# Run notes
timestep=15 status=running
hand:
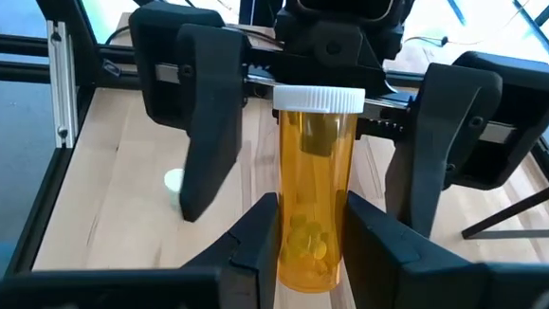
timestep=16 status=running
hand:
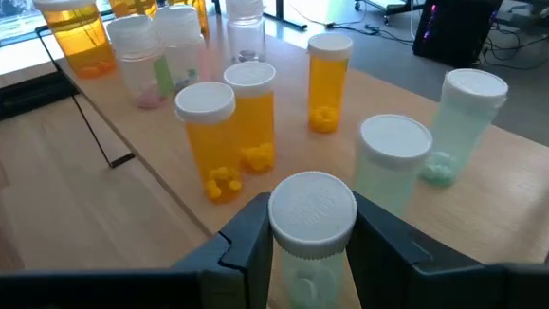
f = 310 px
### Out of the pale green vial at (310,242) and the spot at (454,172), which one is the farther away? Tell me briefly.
Probably the spot at (454,172).

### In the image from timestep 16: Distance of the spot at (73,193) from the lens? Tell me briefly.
Depth: 14.6 inches.

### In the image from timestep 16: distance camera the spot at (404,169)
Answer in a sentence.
It's about 4.2 inches away.

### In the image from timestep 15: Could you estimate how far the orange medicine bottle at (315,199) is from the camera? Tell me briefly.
About 3.6 inches from the camera.

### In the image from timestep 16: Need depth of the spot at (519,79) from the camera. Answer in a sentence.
The spot at (519,79) sits about 88.2 inches away.

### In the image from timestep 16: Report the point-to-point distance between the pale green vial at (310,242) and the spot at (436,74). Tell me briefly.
Looks like 103.9 inches.

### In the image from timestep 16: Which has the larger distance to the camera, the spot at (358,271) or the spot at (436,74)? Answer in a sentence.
The spot at (436,74) is more distant.

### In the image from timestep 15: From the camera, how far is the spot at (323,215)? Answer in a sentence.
The depth is 3.6 inches.

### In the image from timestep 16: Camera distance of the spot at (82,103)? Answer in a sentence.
It's roughly 20.5 inches from the lens.

